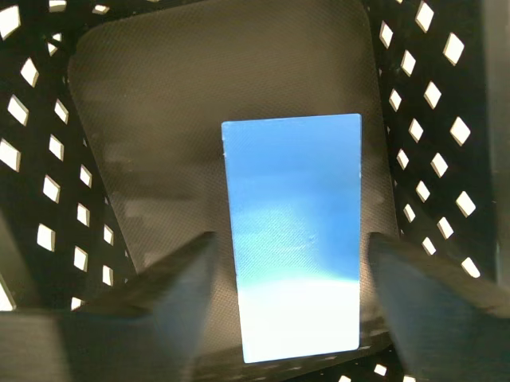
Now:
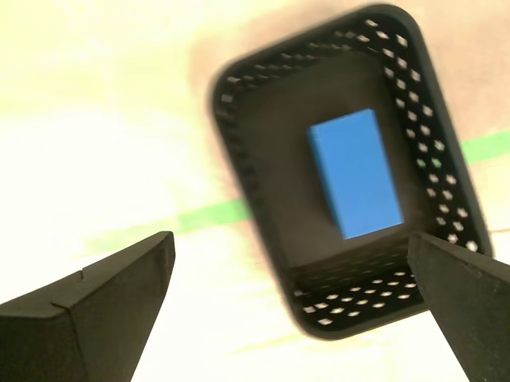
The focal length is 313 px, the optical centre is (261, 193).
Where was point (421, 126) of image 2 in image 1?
[437, 156]
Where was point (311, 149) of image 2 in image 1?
[223, 161]
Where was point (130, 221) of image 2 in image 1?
out of view
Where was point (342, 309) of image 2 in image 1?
out of view
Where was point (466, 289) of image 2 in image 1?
on the gripper
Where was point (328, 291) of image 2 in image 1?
out of view
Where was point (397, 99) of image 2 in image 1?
[393, 95]
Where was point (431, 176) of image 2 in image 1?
[426, 243]
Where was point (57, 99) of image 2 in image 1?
out of view
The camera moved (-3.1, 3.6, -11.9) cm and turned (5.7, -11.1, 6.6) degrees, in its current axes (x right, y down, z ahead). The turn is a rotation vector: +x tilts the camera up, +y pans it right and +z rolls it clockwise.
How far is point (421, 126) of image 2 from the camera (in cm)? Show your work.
Same point in image 1: (437, 156)
Lens distortion: small
Without the rotation = (437, 156) rotated by (-5.7, 11.1, -6.6) degrees = (520, 158)
Disparity in x = 520 − 421 = 99 px
Pixels from centre = 520 − 261 = 259 px
Depth = (focal length × move right − pixels from centre × move ahead) ÷ disparity = (313 × (-3.1) − 259 × (-11.9)) ÷ 99 = (-970.3 − (-3082.1)) ÷ 99 = 2111.8 ÷ 99 = 21.3 cm
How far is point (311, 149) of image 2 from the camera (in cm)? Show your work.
Same point in image 1: (223, 161)
Lens distortion: small
Without the rotation = (223, 161) rotated by (-5.7, 11.1, -6.6) degrees = (282, 193)
Disparity in y = 193 − 149 = 44 px
Pixels from centre = 193 − 193 = 0 px
Depth = (focal length × move down − pixels from centre × move ahead) ÷ disparity = (313 × 3.6 − 0 × (-11.9)) ÷ 44 = (1126.8 − 0) ÷ 44 = 1126.8 ÷ 44 = 25.6 cm
